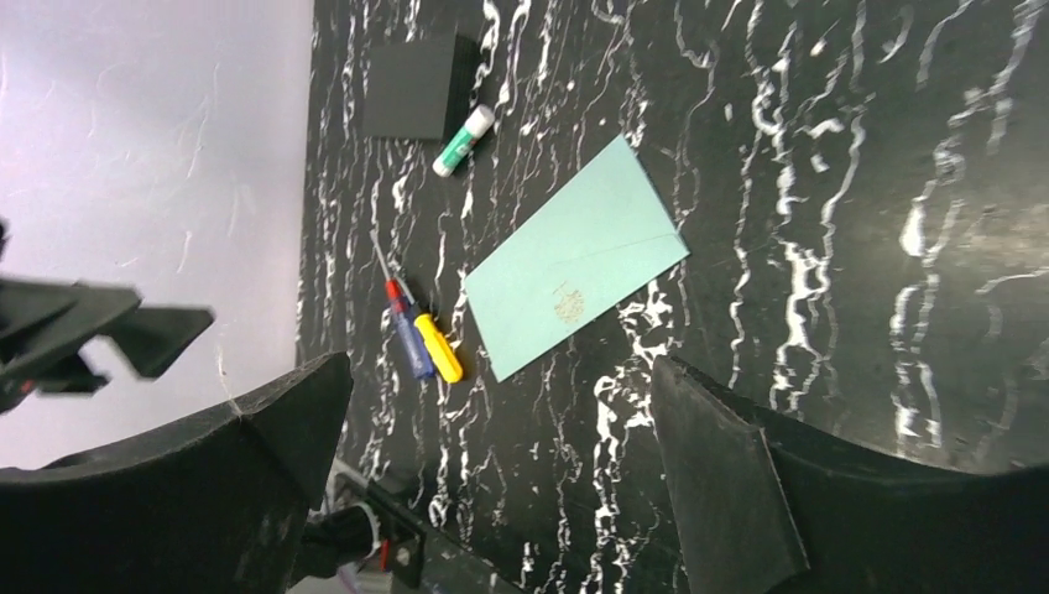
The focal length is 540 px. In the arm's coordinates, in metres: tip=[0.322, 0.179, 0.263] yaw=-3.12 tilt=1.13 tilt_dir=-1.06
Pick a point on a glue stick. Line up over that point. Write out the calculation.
Glue stick: at (483, 118)
Spot straight below the gripper: (797, 343)
Gap right in the picture ≈ -0.258 m
Gap up in the picture ≈ 0.206 m
Picture right, in the arm's axes = (cos(yaw), sin(yaw)) = (cos(-3.12), sin(-3.12)) = (-1.000, -0.022)
Picture up, in the arm's axes = (-sin(yaw), cos(yaw)) = (0.022, -1.000)
Move = gap right × picture right + gap up × picture up = -0.258 × (-1.000, -0.022) + 0.206 × (0.022, -1.000) = (0.263, -0.200) m
Target = tip + move = (0.322, 0.179) + (0.263, -0.200) = (0.585, -0.021) m
Distance to move = √(0.263² + (-0.200)²) = 0.330 m
Lined up to begin with (within 0.02 m)? 0.330 ≥ 0.02, so no
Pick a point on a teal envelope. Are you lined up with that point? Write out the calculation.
Teal envelope: at (599, 241)
Spot straight below the gripper: (797, 343)
Gap right in the picture ≈ -0.142 m
Gap up in the picture ≈ 0.078 m
Picture right, in the arm's axes = (cos(yaw), sin(yaw)) = (cos(-3.12), sin(-3.12)) = (-1.000, -0.022)
Picture up, in the arm's axes = (-sin(yaw), cos(yaw)) = (0.022, -1.000)
Move = gap right × picture right + gap up × picture up = -0.142 × (-1.000, -0.022) + 0.078 × (0.022, -1.000) = (0.144, -0.075) m
Target = tip + move = (0.322, 0.179) + (0.144, -0.075) = (0.466, 0.104) m
Distance to move = √(0.144² + (-0.075)²) = 0.162 m
Lined up (within 0.02 m)? 0.162 ≥ 0.02, so no
